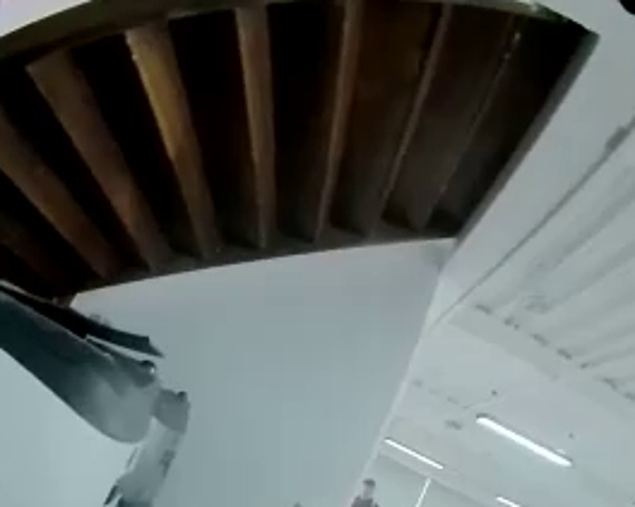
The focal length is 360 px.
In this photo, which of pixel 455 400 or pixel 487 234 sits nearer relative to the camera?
pixel 487 234

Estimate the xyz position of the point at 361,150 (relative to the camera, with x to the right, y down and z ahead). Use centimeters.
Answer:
(19.4, -44.3, 165.3)

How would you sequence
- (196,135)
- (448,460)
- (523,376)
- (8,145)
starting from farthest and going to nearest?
(448,460) > (523,376) > (196,135) > (8,145)

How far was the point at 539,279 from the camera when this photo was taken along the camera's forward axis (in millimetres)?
2335

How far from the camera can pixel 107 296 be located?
1840 mm

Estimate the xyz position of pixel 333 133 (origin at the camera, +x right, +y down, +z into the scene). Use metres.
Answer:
(0.065, -0.449, 1.434)

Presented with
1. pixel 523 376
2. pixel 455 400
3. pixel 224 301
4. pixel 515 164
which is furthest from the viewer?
pixel 455 400

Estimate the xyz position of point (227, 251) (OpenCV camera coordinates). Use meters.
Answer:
(-0.488, -0.025, 2.007)

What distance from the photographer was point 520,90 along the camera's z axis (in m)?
1.467

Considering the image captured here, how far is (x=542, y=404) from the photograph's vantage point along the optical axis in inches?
127.22

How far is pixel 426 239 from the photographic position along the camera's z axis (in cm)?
217.3

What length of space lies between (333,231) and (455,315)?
1.320m

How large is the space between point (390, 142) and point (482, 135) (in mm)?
480

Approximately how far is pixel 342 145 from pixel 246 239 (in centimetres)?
67.2

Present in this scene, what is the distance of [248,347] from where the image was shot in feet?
5.912

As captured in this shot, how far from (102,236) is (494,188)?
6.290 feet

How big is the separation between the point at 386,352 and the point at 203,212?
1.156 meters

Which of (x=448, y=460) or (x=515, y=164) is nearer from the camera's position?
(x=515, y=164)

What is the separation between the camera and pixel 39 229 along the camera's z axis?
1.490 metres

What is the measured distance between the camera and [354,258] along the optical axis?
2100 mm

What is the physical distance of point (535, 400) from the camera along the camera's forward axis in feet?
10.566

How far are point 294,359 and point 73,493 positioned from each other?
4.799 ft

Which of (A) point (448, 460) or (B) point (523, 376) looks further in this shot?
(A) point (448, 460)
